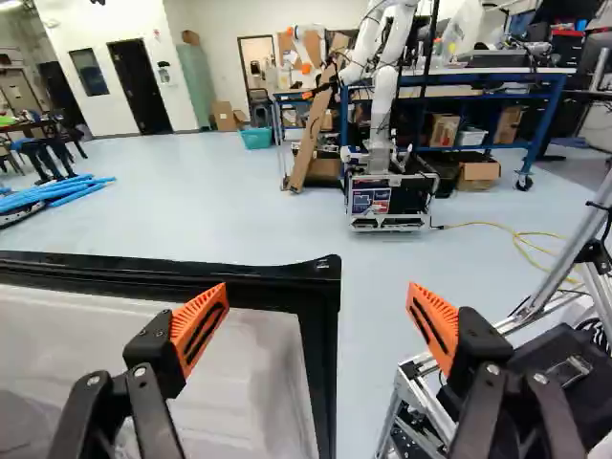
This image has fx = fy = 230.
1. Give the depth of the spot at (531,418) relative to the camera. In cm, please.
9.7
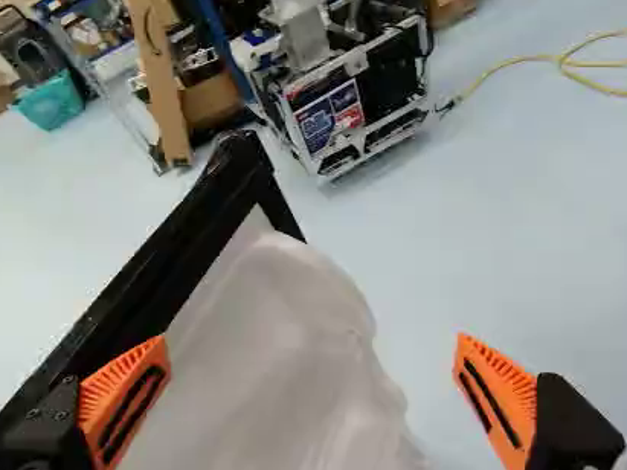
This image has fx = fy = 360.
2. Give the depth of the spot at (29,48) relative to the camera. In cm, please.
340.7
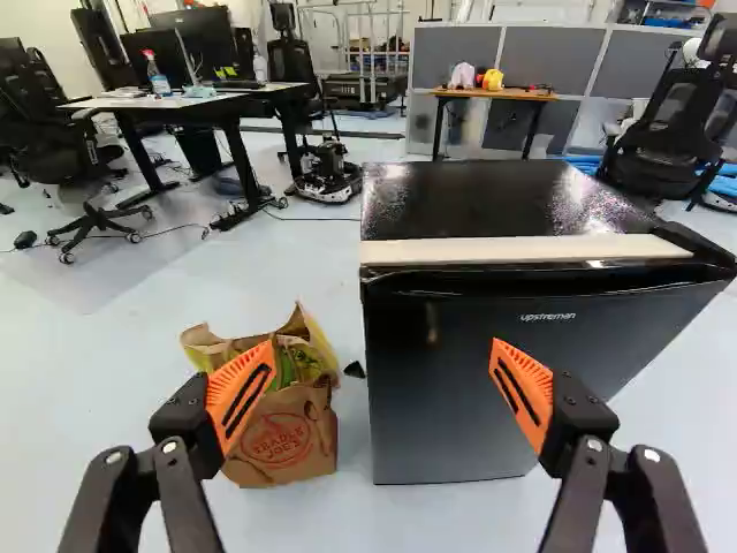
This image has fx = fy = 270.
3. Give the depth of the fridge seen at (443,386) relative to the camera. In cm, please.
44.6
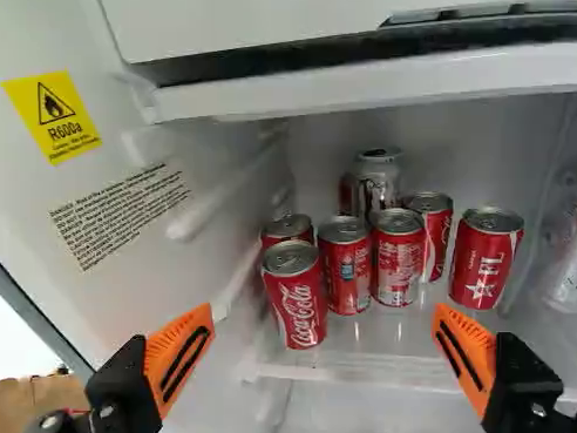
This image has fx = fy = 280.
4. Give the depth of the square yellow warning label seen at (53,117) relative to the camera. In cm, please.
13.6
